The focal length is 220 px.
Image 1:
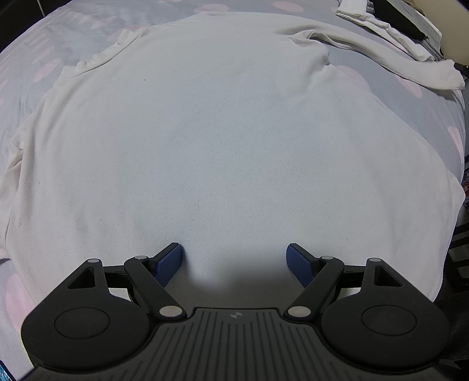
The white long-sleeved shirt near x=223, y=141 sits 17.4 centimeters from the camera.
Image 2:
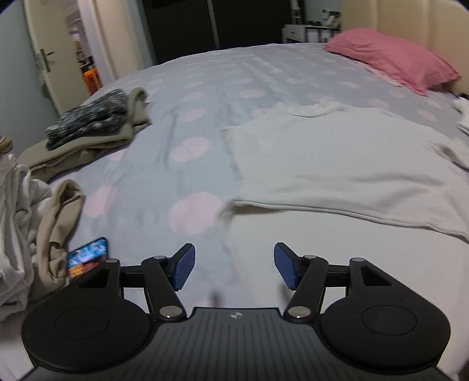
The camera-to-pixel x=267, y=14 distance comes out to 177.0 centimeters.
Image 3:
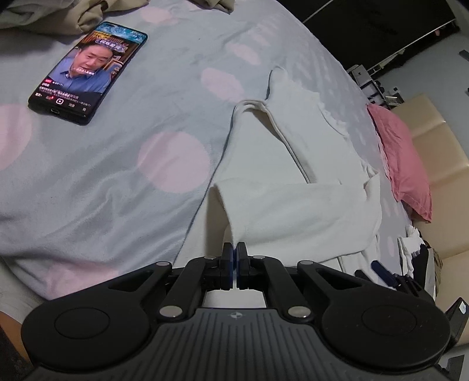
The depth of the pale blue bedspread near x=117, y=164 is 16.0 centimeters.
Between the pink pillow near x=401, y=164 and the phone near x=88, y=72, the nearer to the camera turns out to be the phone.
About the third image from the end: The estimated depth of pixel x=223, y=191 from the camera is 15.8 centimeters.
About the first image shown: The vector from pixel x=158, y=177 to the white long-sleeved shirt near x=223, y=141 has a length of 5.9 centimeters.
